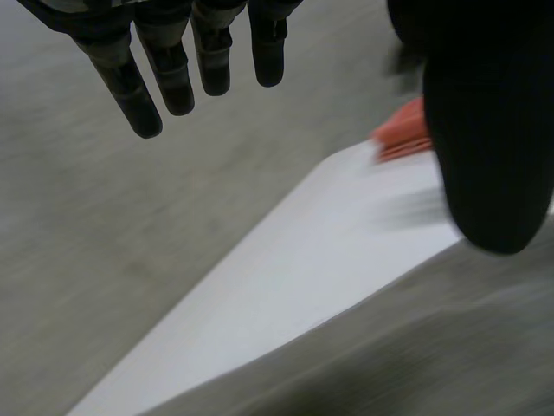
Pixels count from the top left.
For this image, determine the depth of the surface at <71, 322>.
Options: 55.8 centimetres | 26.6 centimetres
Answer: 55.8 centimetres
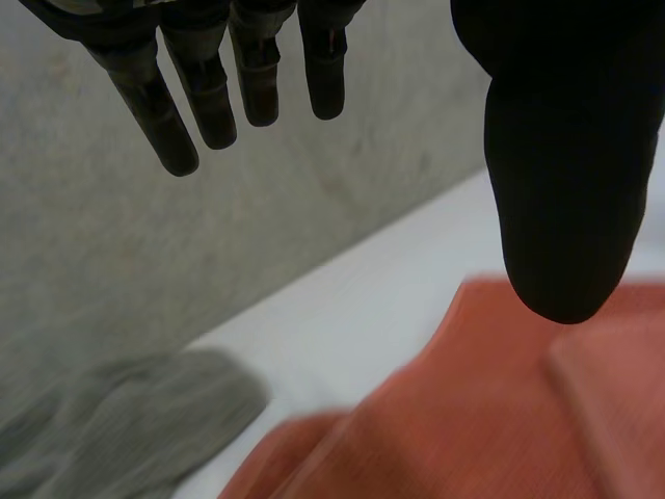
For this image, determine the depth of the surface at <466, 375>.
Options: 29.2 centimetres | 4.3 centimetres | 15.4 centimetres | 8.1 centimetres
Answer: 29.2 centimetres
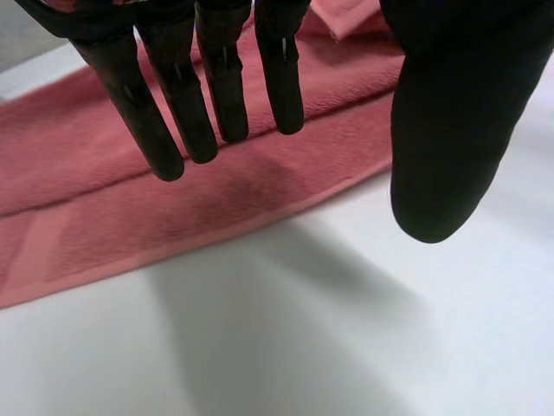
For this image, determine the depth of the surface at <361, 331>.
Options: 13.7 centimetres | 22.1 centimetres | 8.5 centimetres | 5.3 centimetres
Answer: 13.7 centimetres
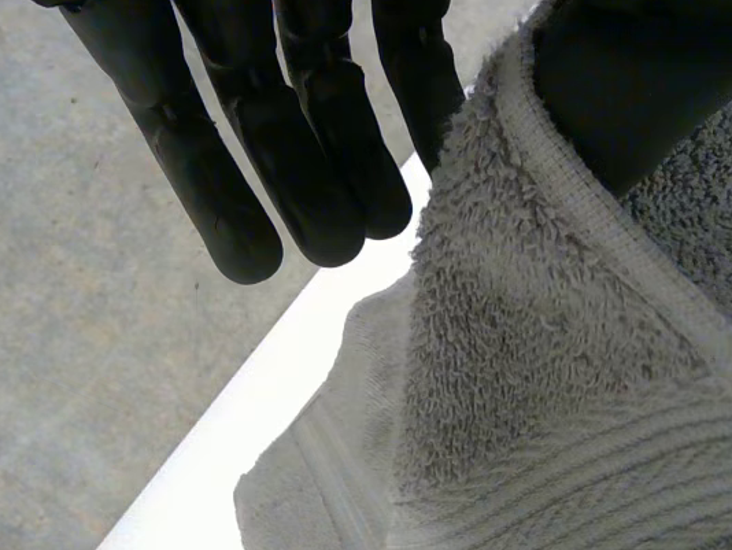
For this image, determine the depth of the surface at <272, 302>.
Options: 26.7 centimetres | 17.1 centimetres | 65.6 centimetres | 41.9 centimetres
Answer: 65.6 centimetres
